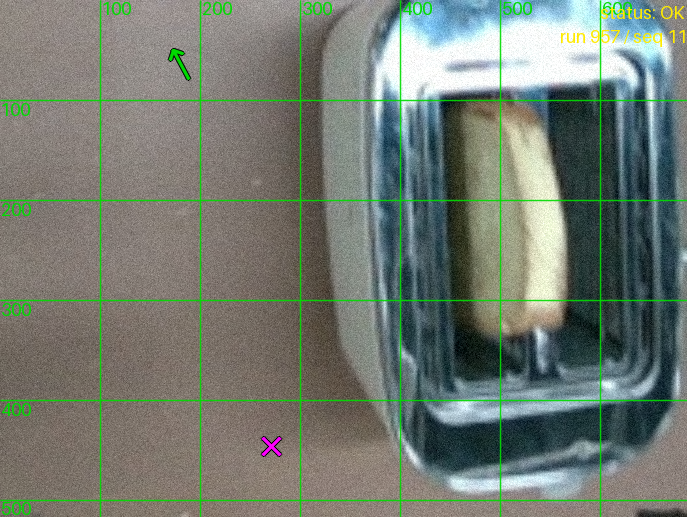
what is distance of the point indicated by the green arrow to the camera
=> approximately 0.598m
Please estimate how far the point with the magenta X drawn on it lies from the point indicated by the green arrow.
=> approximately 0.256m
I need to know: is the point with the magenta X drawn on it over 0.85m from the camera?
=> no
